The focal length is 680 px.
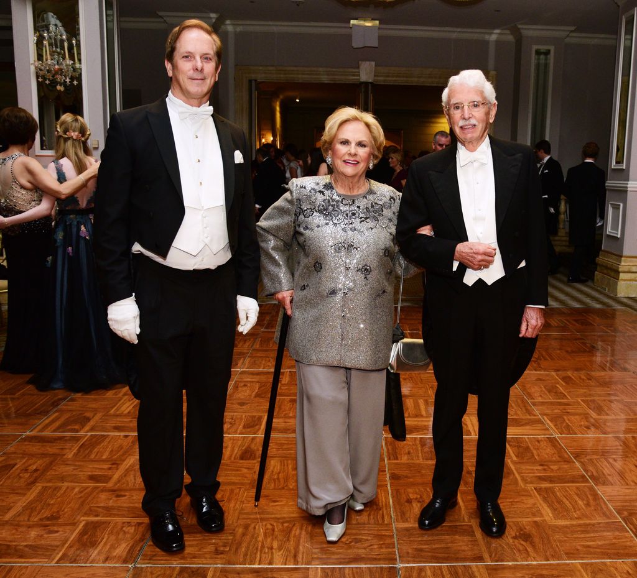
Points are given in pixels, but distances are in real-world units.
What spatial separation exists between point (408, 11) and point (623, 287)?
15.8 feet

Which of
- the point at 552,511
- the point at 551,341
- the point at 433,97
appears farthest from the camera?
the point at 433,97

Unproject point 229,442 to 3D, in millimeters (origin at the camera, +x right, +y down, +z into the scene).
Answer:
(-412, 713, 3182)

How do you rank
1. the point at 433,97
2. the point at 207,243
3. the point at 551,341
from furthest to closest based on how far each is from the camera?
the point at 433,97
the point at 551,341
the point at 207,243

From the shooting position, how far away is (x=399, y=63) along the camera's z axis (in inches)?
410

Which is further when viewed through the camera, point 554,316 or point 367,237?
point 554,316

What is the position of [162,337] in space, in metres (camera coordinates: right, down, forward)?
(-0.49, 0.15, 2.14)

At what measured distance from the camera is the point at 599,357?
4645 millimetres

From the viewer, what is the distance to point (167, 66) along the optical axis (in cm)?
216

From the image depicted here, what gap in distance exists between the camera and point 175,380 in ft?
7.26

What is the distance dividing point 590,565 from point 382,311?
3.42ft

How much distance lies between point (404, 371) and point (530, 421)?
1324mm

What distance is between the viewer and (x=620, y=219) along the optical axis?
6953 millimetres

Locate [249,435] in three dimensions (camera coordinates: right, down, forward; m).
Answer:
(-0.33, 0.70, 3.26)

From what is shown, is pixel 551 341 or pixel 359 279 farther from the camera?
pixel 551 341

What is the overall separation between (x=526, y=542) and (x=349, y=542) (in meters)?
0.59

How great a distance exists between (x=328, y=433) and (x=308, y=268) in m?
0.56

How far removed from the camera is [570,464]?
2941 mm

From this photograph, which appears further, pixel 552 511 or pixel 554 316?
pixel 554 316

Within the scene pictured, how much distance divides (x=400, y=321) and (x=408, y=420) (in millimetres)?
2138

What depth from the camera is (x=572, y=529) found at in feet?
7.84

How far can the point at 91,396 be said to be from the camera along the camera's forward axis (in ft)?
12.5

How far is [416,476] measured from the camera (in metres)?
2.83
